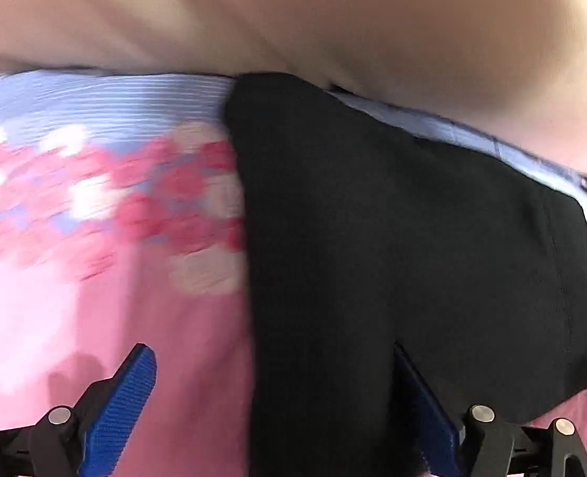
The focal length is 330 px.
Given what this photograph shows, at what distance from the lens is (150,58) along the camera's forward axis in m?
0.23

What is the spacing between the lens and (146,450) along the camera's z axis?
108 mm

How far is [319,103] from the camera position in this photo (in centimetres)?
16.9

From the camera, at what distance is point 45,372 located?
4.37 inches

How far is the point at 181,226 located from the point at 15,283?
105 millimetres

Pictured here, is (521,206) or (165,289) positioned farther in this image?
(521,206)

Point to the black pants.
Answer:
[401,276]

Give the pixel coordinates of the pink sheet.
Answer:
(6,329)

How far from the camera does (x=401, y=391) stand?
98 millimetres

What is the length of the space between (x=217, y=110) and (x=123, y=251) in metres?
0.14

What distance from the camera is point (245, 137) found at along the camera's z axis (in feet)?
0.52

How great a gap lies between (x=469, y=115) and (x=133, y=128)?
0.28 metres

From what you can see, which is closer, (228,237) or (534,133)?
(228,237)

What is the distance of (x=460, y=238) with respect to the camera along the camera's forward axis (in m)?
0.16

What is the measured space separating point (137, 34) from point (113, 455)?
27.7 cm

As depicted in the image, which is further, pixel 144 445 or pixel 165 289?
pixel 165 289

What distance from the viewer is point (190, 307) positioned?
0.15 metres

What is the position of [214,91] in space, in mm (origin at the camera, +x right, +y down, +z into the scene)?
(-65, -126, 253)

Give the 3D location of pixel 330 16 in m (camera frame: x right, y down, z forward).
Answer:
(0.028, -0.152, 0.185)
